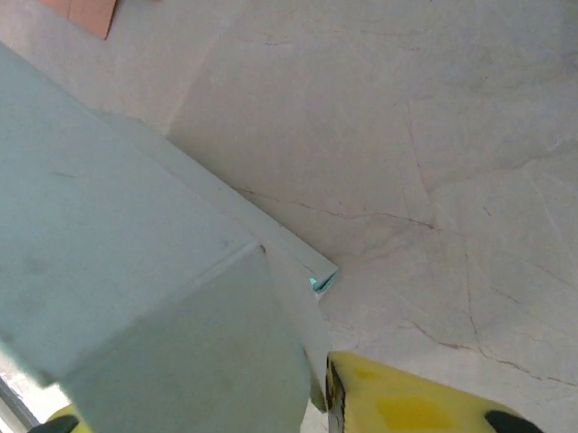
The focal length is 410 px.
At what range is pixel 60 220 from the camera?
0.066m

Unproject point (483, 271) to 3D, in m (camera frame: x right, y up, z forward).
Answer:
(0.083, -0.023, 0.176)

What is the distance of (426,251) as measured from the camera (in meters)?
0.186

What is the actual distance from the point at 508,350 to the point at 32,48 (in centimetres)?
37.8

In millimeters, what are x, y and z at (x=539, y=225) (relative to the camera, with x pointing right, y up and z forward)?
(101, -4, 167)

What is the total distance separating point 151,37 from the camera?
0.841 ft

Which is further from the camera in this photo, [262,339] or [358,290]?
[358,290]

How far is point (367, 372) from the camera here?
3.12 inches

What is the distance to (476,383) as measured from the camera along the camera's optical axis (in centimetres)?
17.8

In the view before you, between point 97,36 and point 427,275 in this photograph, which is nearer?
point 427,275

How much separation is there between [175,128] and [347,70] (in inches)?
4.41

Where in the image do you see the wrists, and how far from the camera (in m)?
(427, 414), 0.071 m

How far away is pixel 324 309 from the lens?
0.685 ft

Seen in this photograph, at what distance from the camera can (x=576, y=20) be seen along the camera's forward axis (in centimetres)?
16.0

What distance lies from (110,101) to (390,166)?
19.7 cm

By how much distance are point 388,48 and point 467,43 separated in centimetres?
3.4

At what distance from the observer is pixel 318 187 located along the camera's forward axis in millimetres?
209

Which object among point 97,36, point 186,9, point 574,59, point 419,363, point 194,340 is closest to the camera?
point 194,340
